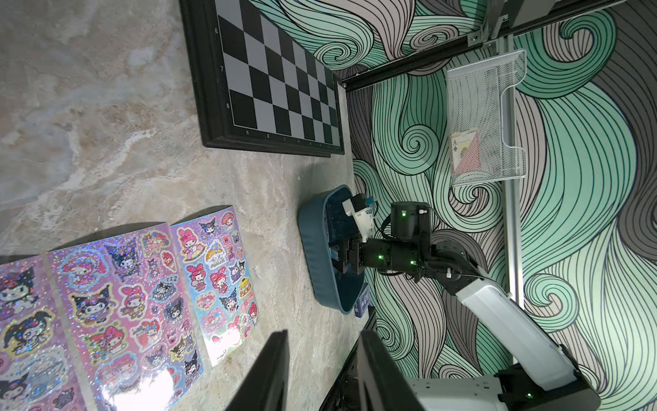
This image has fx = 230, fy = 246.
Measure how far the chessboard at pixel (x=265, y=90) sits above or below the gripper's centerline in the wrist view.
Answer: Up by 3.2 inches
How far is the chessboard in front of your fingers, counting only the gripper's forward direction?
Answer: Approximately 12.3 inches
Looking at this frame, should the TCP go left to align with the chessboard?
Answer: Yes
